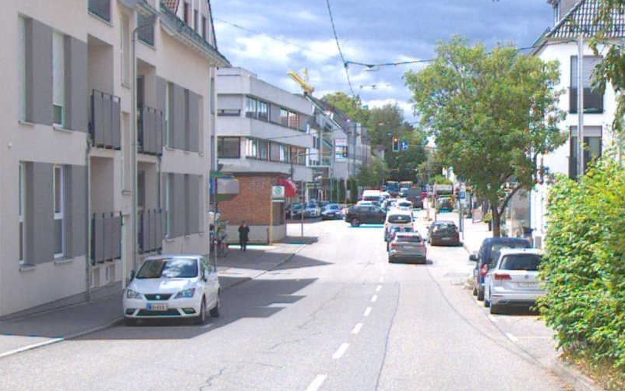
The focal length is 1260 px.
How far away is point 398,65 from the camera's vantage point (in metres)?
47.2

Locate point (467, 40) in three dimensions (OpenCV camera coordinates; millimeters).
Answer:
(5425, -5173, 43974)

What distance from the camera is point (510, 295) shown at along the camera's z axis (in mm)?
30764

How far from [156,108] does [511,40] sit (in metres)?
12.5

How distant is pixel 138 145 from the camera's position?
3738 centimetres

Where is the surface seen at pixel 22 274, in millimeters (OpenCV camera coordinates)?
(-5984, 1573, 26839)

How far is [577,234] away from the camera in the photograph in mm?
15189

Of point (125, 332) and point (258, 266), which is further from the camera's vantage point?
point (258, 266)

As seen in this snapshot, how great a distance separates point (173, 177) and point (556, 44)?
19875mm

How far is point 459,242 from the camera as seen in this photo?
77.5m

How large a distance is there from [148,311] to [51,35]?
6579mm

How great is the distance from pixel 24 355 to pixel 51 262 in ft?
32.3

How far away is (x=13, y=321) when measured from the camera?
25295mm

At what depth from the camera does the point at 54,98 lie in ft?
96.3

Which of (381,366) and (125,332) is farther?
(125,332)

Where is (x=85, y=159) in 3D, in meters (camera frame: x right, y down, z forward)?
(-5.56, -0.84, 31.91)

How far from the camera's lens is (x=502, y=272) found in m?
30.9

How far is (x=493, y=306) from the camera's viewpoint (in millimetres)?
31361

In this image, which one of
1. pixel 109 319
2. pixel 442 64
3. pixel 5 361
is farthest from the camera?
pixel 442 64

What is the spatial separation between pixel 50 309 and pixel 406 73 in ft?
64.9

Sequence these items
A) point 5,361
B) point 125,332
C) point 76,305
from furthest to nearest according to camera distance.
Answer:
1. point 76,305
2. point 125,332
3. point 5,361

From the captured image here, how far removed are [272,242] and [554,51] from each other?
89.4ft

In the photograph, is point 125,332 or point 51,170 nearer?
point 125,332
